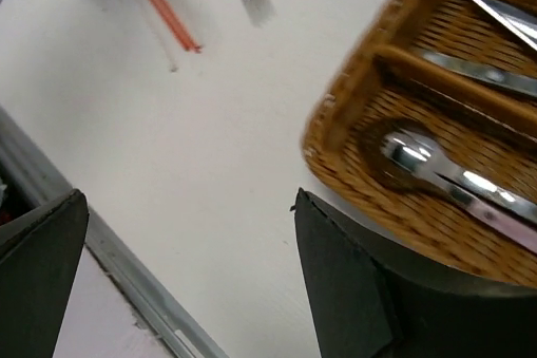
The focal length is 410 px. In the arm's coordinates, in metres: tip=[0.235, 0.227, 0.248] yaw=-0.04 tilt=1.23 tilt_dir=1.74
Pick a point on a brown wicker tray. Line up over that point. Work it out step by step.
Brown wicker tray: pixel (358, 105)
Spot straight below the gripper: (341, 242)
Gap right in the picture: about 0.029 m
Gap up in the picture: about 0.105 m
Picture right, in the arm's axes = (cos(yaw), sin(yaw)) = (cos(-0.04), sin(-0.04)) = (0.999, -0.040)
Picture up, in the arm's axes = (-sin(yaw), cos(yaw)) = (0.040, 0.999)
Move = gap right * picture right + gap up * picture up = 0.029 * (0.999, -0.040) + 0.105 * (0.040, 0.999) = (0.033, 0.104) m
Target = tip + move = (0.235, 0.227) + (0.033, 0.104) = (0.268, 0.331) m
Length of the move = sqrt(0.033^2 + 0.104^2) = 0.109 m
Lined up before the move (within 0.02 m)? 0.109 >= 0.02, so no
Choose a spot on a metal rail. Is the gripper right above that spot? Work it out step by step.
Metal rail: pixel (134, 285)
Spot straight below the gripper: (341, 242)
Gap right in the picture: about -0.222 m
Gap up in the picture: about -0.039 m
Picture right, in the arm's axes = (cos(yaw), sin(yaw)) = (cos(-0.04), sin(-0.04)) = (0.999, -0.040)
Picture up, in the arm's axes = (-sin(yaw), cos(yaw)) = (0.040, 0.999)
Move = gap right * picture right + gap up * picture up = -0.222 * (0.999, -0.040) + (-0.039) * (0.040, 0.999) = (-0.223, -0.030) m
Target = tip + move = (0.235, 0.227) + (-0.223, -0.030) = (0.012, 0.197) m
Length of the move = sqrt((-0.223)^2 + (-0.030)^2) = 0.225 m
Lined up (within 0.02 m)? 0.225 >= 0.02, so no
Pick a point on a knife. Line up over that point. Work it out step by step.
Knife: pixel (503, 15)
Spot straight below the gripper: (341, 242)
Gap right in the picture: about 0.137 m
Gap up in the picture: about 0.159 m
Picture right, in the arm's axes = (cos(yaw), sin(yaw)) = (cos(-0.04), sin(-0.04)) = (0.999, -0.040)
Picture up, in the arm's axes = (-sin(yaw), cos(yaw)) = (0.040, 0.999)
Move = gap right * picture right + gap up * picture up = 0.137 * (0.999, -0.040) + 0.159 * (0.040, 0.999) = (0.143, 0.153) m
Target = tip + move = (0.235, 0.227) + (0.143, 0.153) = (0.378, 0.380) m
Length of the move = sqrt(0.143^2 + 0.153^2) = 0.209 m
Lined up before the move (within 0.02 m)? 0.209 >= 0.02, so no
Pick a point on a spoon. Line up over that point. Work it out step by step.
Spoon: pixel (441, 171)
Spot straight below the gripper: (341, 242)
Gap right in the picture: about 0.080 m
Gap up in the picture: about 0.045 m
Picture right, in the arm's axes = (cos(yaw), sin(yaw)) = (cos(-0.04), sin(-0.04)) = (0.999, -0.040)
Picture up, in the arm's axes = (-sin(yaw), cos(yaw)) = (0.040, 0.999)
Move = gap right * picture right + gap up * picture up = 0.080 * (0.999, -0.040) + 0.045 * (0.040, 0.999) = (0.082, 0.042) m
Target = tip + move = (0.235, 0.227) + (0.082, 0.042) = (0.317, 0.269) m
Length of the move = sqrt(0.082^2 + 0.042^2) = 0.092 m
Lined up before the move (within 0.02 m)? 0.092 >= 0.02, so no
